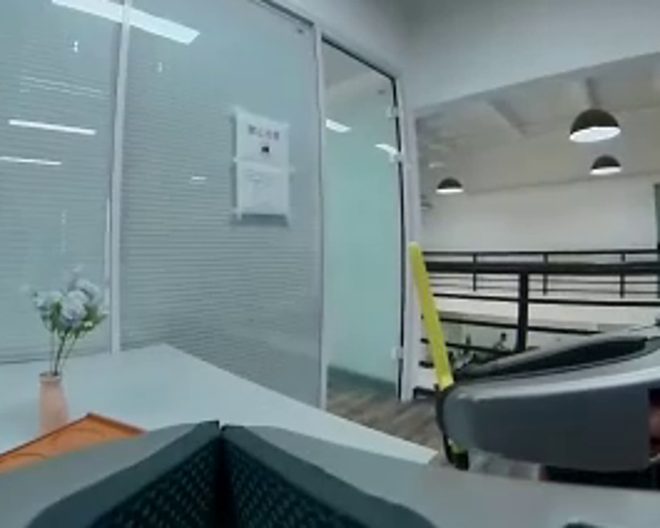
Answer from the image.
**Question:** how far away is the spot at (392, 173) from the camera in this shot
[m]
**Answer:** 2.68

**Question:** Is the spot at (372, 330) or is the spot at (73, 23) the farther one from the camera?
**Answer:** spot at (372, 330)

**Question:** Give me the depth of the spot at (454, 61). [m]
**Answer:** 2.61

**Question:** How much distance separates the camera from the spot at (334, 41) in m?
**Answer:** 2.10

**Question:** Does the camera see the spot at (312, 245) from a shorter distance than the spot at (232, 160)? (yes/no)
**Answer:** No.

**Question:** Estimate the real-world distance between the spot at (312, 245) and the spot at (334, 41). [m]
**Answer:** 1.28

